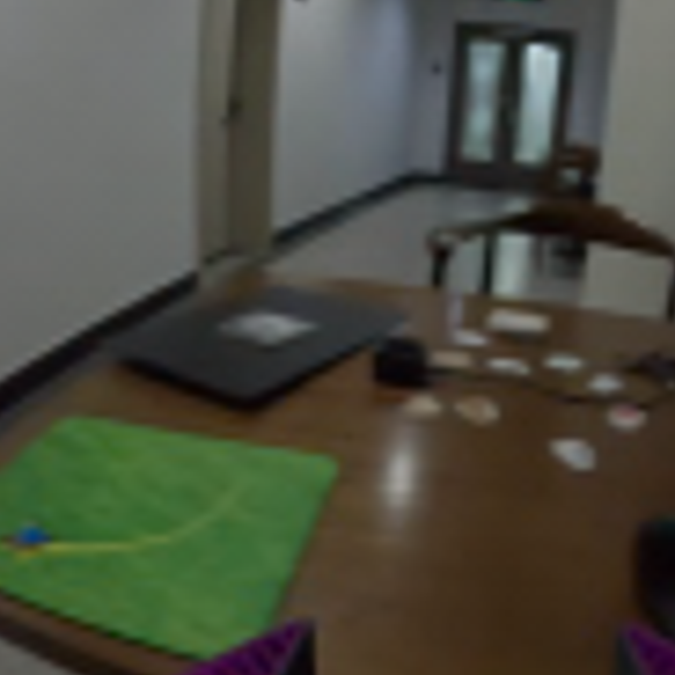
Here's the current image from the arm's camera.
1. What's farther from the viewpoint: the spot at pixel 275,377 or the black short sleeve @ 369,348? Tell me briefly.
The camera can't see the black short sleeve from here.
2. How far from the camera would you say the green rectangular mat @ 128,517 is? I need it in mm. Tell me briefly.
The range from the camera to the green rectangular mat @ 128,517 is 407 millimeters.
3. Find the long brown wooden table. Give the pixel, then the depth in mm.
465,524, 403 millimeters
